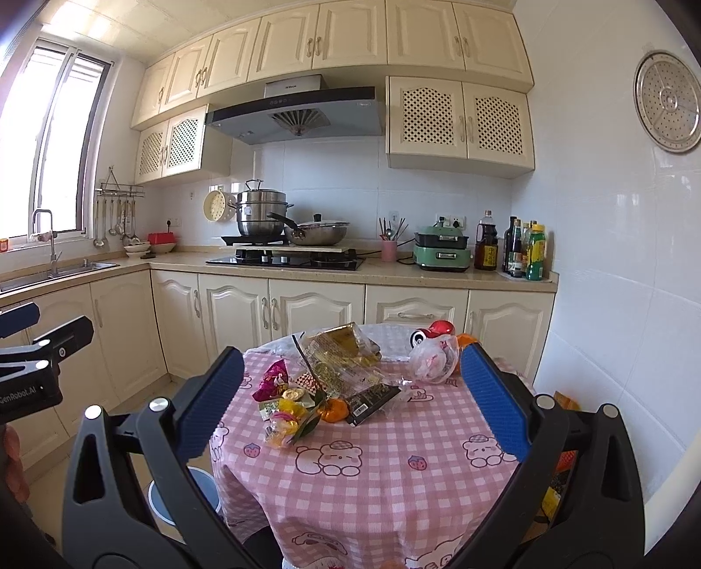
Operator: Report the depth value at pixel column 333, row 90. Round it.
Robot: The depth is 101 centimeters.
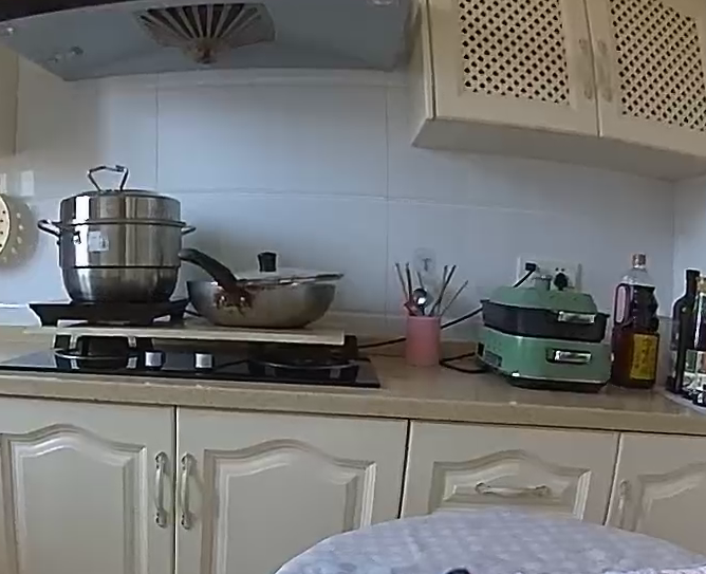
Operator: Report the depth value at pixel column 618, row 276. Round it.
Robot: The depth is 169 centimeters.
